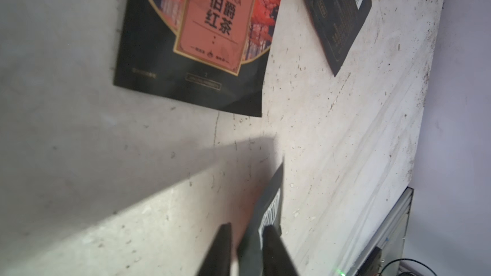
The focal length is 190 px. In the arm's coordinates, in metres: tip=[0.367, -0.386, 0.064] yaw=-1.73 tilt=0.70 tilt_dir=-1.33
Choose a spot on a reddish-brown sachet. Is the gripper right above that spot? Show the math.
Reddish-brown sachet: pixel (206, 32)
Going straight down, the gripper lands at: (211, 197)
Offset right in the image ≈ -0.003 m
Offset up in the image ≈ 0.093 m
Image right, in the arm's axes = (cos(yaw), sin(yaw)) = (cos(-1.73), sin(-1.73)) = (-0.159, -0.987)
Image up, in the arm's axes = (-sin(yaw), cos(yaw)) = (0.987, -0.159)
Move = offset right × image right + offset up × image up = -0.003 × (-0.159, -0.987) + 0.093 × (0.987, -0.159) = (0.092, -0.012) m
Goal = tip + move = (0.367, -0.386) + (0.092, -0.012) = (0.459, -0.398) m
Length of the move = √(0.092² + (-0.012)²) = 0.093 m
Lined up (within 0.02 m)? 0.093 ≥ 0.02, so no
